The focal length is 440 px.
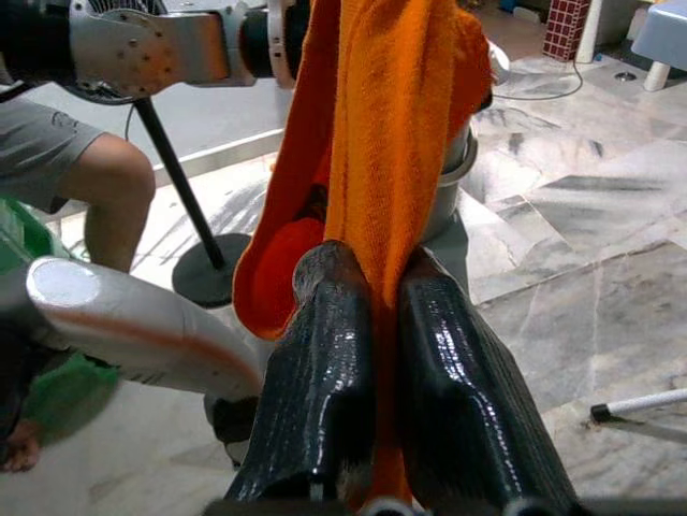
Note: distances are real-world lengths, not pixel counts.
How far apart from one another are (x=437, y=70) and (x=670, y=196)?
149.0cm

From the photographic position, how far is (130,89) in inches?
11.81

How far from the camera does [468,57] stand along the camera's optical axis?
0.101 m

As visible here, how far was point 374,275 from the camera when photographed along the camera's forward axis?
0.263 feet

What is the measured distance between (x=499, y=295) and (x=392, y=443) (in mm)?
1085

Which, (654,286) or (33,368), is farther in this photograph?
(654,286)

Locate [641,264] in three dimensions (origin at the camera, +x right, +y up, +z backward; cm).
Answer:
(75.0, -2.7, -109.0)

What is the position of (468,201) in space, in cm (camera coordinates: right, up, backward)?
(39.0, 16.3, -135.2)

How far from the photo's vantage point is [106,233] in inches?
35.67

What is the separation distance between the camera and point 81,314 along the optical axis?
373mm

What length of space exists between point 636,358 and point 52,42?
1099 millimetres

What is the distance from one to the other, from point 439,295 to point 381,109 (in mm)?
40

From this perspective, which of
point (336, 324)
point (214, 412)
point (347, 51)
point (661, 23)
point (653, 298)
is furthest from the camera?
point (653, 298)

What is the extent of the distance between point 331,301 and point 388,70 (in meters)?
0.049

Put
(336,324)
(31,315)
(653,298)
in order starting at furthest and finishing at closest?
(653,298)
(31,315)
(336,324)

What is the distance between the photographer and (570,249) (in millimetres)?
1156

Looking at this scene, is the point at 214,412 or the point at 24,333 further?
the point at 214,412

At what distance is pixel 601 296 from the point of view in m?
1.042

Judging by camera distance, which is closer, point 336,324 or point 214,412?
point 336,324

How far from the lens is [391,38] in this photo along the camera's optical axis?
8.7 centimetres

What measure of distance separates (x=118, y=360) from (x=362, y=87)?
0.410m

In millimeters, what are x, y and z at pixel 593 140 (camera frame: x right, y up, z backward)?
(859, 390, -1488)

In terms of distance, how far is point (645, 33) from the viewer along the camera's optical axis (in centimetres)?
45.4
